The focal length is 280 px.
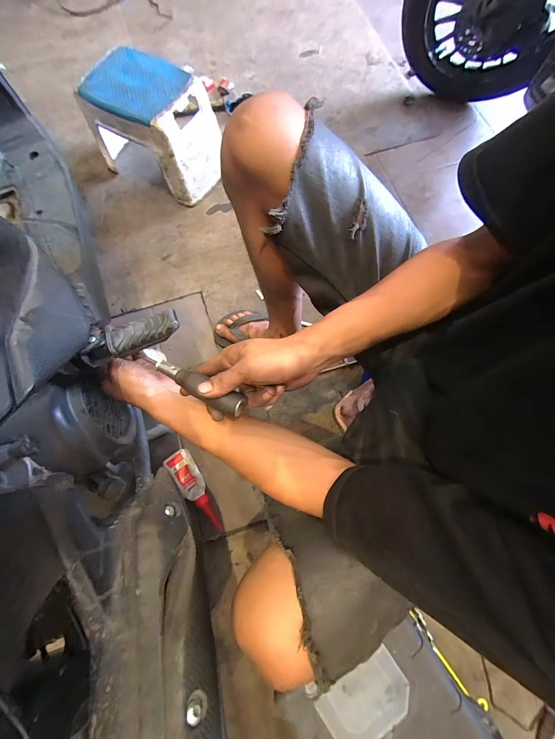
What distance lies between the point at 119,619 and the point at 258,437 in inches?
9.31

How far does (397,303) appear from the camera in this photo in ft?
1.001

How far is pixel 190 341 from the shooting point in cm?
73.5

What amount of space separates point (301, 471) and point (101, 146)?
1146mm

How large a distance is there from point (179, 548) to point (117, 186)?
1.075m

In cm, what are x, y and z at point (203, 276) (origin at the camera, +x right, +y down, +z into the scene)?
(-21.1, -26.5, 79.1)

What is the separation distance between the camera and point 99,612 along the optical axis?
288 mm

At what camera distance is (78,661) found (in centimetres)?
34.8

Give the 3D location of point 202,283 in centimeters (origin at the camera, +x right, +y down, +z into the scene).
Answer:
(-21.2, -24.3, 78.4)

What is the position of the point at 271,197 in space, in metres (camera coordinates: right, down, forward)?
(-0.006, -0.193, 0.312)

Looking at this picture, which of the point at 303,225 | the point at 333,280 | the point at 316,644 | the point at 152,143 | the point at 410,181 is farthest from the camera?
the point at 410,181

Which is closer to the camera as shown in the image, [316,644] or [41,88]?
[316,644]

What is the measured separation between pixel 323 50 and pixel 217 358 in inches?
56.93

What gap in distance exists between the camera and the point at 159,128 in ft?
2.276

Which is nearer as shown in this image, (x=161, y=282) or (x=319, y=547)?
(x=319, y=547)

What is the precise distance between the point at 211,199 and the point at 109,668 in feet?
3.306

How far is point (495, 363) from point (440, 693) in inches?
18.25

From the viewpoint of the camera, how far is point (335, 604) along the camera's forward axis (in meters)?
0.260

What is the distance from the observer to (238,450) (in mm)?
322

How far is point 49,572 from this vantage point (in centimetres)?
26.0

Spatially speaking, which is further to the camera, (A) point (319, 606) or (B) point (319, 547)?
(B) point (319, 547)

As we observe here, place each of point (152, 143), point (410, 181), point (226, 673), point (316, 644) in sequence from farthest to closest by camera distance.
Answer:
point (410, 181)
point (152, 143)
point (226, 673)
point (316, 644)

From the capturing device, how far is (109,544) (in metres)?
0.333
